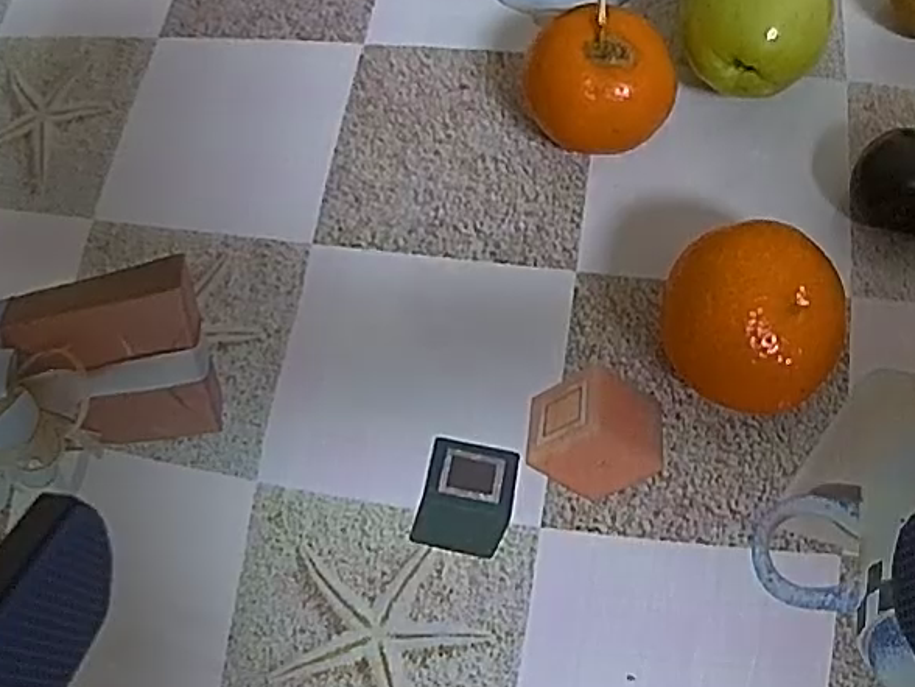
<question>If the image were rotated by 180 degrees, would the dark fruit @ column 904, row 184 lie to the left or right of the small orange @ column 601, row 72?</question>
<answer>Left</answer>
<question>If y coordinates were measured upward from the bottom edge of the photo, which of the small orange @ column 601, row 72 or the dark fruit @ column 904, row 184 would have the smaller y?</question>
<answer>The dark fruit</answer>
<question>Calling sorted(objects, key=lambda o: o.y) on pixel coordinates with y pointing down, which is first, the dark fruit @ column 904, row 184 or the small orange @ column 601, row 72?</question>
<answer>The small orange</answer>
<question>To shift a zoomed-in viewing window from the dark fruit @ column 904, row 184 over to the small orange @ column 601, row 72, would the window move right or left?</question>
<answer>Left</answer>
